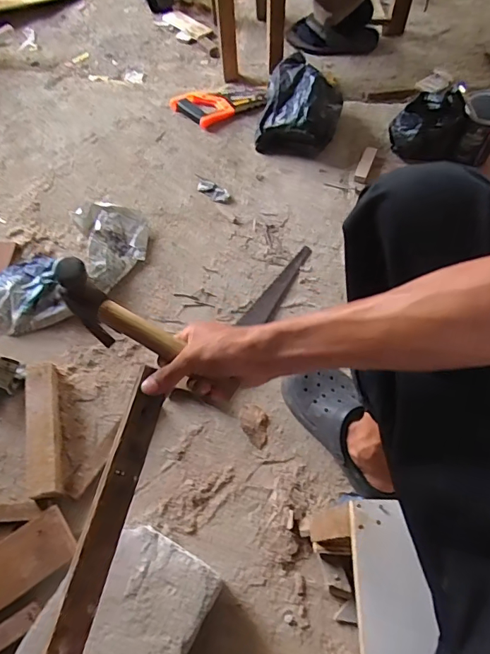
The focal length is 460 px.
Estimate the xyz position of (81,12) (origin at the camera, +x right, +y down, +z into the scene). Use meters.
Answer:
(-0.509, -0.972, 1.470)

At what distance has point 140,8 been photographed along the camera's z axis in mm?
1451

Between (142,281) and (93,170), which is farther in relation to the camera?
(93,170)

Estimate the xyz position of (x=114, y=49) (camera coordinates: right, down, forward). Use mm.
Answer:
(-383, -803, 1375)

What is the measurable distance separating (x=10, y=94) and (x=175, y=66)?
0.450m

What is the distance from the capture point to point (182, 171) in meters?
1.102

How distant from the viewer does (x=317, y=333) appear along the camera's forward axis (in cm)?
40.5

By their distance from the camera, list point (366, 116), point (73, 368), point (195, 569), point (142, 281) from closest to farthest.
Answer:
1. point (195, 569)
2. point (73, 368)
3. point (142, 281)
4. point (366, 116)

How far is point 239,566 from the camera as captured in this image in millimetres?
697

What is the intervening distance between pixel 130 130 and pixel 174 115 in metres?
0.118

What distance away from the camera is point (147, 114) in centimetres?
119.3

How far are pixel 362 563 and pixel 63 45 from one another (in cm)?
155.5

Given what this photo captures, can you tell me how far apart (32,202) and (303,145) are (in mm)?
639

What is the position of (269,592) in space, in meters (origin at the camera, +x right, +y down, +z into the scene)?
(0.037, 0.408, 0.679)

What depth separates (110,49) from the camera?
1.376 m

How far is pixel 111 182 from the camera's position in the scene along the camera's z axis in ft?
3.526

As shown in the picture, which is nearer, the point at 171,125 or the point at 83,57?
the point at 171,125

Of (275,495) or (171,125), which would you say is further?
(171,125)

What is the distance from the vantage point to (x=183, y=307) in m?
0.926

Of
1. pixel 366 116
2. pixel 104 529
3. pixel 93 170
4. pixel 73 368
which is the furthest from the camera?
pixel 366 116

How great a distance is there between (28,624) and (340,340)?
64.2cm

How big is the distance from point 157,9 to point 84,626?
62.63 inches

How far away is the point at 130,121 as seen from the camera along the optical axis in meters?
1.184
